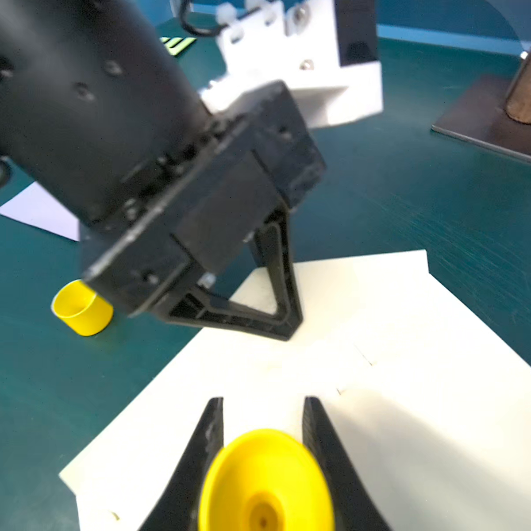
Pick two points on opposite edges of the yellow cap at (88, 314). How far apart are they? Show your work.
Actual size ≈ 3.8 cm
Edge pixels: (59, 291), (105, 327)
Size in pixels = √((105 − 59)² + (327 − 291)²) = 58 px
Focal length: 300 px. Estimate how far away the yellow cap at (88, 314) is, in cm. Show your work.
Distance from the camera = focal length × actual size ÷ size in pixels = 300 × 3.8 ÷ 58 = 19.7 cm
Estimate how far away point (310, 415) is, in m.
0.089
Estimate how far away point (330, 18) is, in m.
0.113
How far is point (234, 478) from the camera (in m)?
0.069
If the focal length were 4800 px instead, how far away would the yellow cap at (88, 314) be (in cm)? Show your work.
Distance from the camera = focal length × actual size ÷ size in pixels = 4800 × 3.8 ÷ 58 = 314.5 cm
